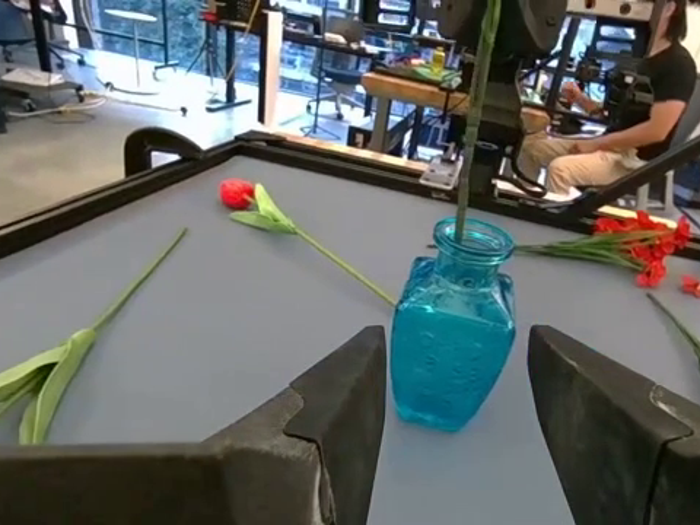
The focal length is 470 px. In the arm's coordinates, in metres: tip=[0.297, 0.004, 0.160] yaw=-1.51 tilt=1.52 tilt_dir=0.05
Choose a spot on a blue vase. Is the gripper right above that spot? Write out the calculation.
Blue vase: pixel (454, 333)
Going straight down, the gripper lands: below the picture
Error right in the picture: about 0.026 m
Error up in the picture: about 0.130 m
Picture right, in the arm's axes = (cos(yaw), sin(yaw)) = (cos(-1.51), sin(-1.51)) = (0.061, -0.998)
Picture up, in the arm's axes = (-sin(yaw), cos(yaw)) = (0.998, 0.061)
Move = error right * picture right + error up * picture up = 0.026 * (0.061, -0.998) + 0.130 * (0.998, 0.061) = (0.131, -0.018) m
Goal = tip + move = (0.297, 0.004) + (0.131, -0.018) = (0.428, -0.014) m
Distance to move = sqrt(0.131^2 + (-0.018)^2) = 0.132 m
Lined up (within 0.02 m)? 0.132 >= 0.02, so no
